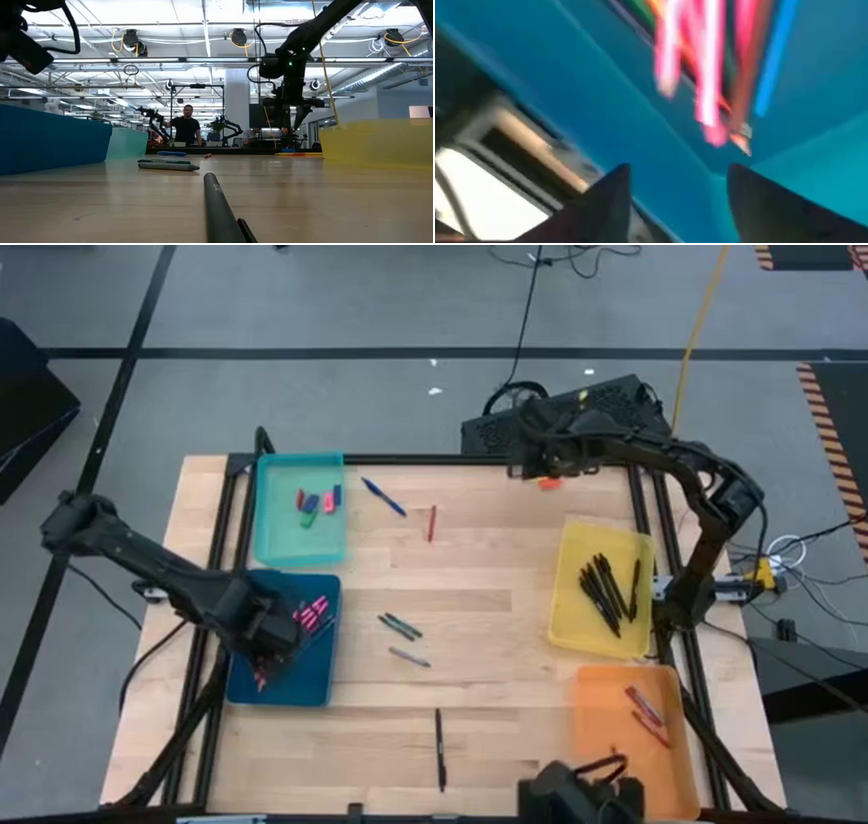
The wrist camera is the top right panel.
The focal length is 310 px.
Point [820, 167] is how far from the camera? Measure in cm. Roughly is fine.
Close to 19 centimeters.
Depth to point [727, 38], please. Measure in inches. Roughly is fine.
About 6 inches.
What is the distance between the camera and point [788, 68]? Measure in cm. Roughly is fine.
That's 17 centimeters.
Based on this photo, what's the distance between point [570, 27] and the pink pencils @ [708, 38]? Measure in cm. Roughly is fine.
Straight line: 7 centimeters.
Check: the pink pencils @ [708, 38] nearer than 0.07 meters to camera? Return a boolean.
False
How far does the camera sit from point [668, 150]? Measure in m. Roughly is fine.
Somewhere near 0.19 meters.
